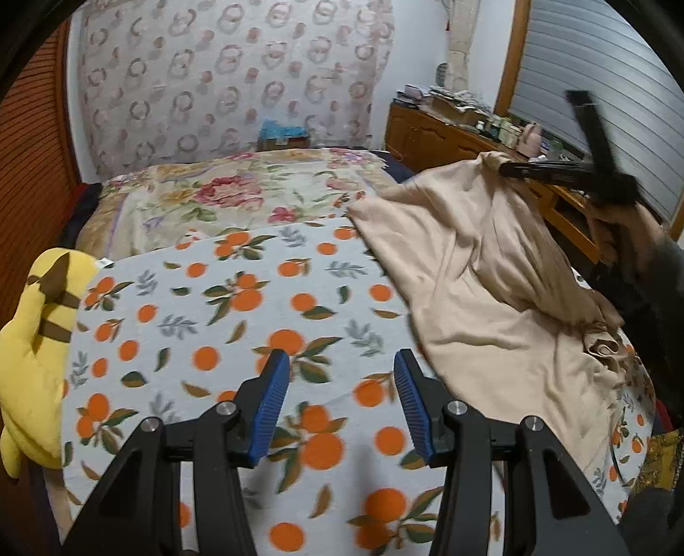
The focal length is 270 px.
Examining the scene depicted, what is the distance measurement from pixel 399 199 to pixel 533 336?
8.79 inches

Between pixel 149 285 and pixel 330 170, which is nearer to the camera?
pixel 149 285

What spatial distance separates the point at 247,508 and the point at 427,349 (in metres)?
0.174

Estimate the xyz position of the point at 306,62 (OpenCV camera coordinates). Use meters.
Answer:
(-0.250, -1.528, 1.455)

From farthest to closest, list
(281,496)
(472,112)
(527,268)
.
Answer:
(472,112), (527,268), (281,496)

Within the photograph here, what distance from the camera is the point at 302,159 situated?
1186mm

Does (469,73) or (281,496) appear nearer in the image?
(281,496)

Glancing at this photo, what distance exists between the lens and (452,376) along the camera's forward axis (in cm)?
18.7

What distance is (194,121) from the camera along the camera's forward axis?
4.681ft

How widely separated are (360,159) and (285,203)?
1.981ft

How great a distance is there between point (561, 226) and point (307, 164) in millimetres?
1261

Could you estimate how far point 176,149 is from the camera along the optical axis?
1.490 m

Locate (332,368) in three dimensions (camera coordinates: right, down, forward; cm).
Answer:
(-0.7, 6.5, 18.5)

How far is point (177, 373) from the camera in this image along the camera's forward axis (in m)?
0.162

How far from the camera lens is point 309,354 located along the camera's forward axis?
0.191 m

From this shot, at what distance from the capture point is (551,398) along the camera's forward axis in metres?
0.170

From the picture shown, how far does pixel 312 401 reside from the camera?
0.165 meters
